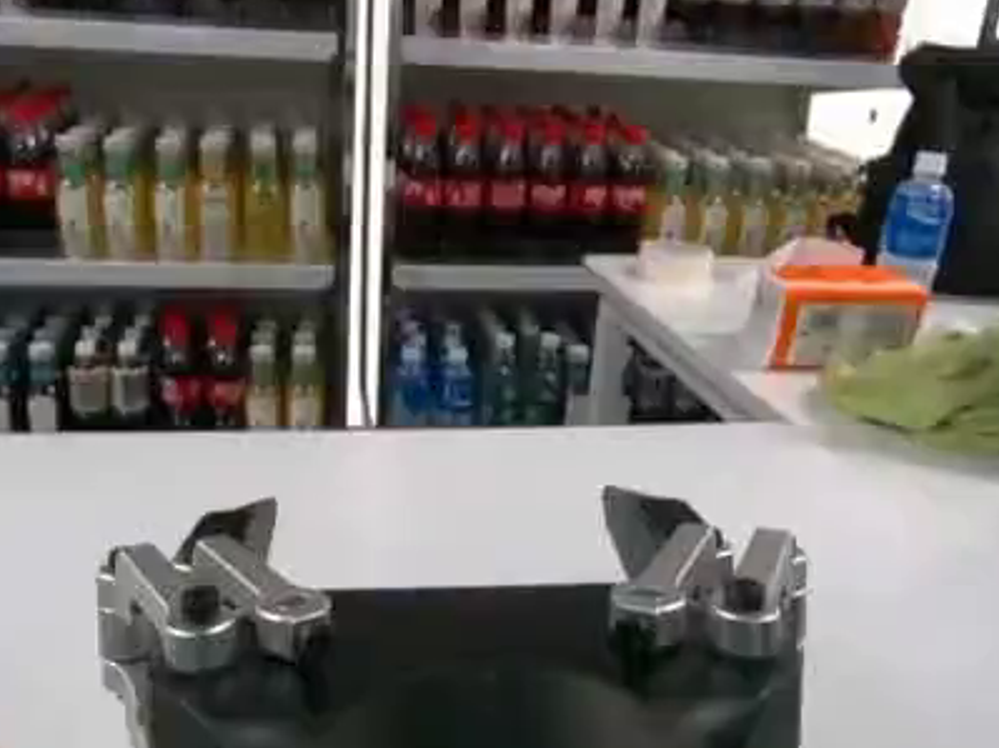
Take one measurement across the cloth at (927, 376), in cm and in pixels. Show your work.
True size ≈ 9.6 cm
Endpoints: (921, 338), (939, 447)
Apparent size = √((939 - 921)² + (447 - 338)²) = 110 px
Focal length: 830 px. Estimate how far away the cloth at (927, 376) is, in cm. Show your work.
Depth = focal length × true size / apparent size = 830 × 9.6 / 110 = 72.4 cm
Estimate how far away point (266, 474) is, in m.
0.568
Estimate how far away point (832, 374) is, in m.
0.736
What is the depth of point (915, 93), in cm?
117.7
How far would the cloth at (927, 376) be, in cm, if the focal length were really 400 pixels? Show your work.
Depth = focal length × true size / apparent size = 400 × 9.6 / 110 = 34.9 cm
